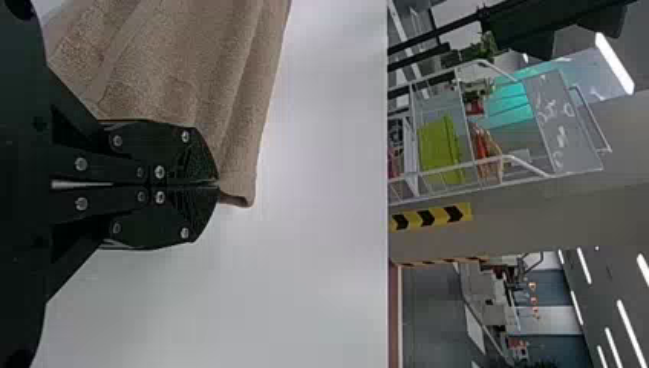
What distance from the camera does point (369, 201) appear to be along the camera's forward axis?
1.894 feet

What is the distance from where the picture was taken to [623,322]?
673.0cm

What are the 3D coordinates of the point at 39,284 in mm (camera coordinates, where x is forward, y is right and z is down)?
(103, -91, 32)

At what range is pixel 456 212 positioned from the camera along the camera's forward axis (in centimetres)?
228.1

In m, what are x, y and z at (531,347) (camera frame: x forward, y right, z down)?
(11.428, 7.024, 5.709)

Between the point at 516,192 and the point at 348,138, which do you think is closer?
the point at 348,138

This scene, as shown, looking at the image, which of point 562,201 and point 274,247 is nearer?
point 274,247

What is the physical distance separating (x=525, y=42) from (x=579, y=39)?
4.252 metres

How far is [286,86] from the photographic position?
40.8cm

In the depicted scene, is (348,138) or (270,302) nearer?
(270,302)

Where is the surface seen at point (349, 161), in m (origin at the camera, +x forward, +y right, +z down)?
(0.539, 0.033, -0.034)

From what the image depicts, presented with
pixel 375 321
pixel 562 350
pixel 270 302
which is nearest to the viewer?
pixel 270 302

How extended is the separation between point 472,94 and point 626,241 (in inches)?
62.60

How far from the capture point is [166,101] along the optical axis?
0.235 meters

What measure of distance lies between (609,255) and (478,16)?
709.7 centimetres

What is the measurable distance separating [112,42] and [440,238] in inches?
103.71

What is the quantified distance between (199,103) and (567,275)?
43.991 feet

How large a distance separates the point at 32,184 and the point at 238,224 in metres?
0.191

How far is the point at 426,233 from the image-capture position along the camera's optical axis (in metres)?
2.559

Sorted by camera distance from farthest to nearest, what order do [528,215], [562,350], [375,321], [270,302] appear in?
1. [562,350]
2. [528,215]
3. [375,321]
4. [270,302]

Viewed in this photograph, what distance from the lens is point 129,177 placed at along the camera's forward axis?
0.144 metres

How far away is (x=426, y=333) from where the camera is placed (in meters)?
3.618

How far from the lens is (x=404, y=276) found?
11.017 ft
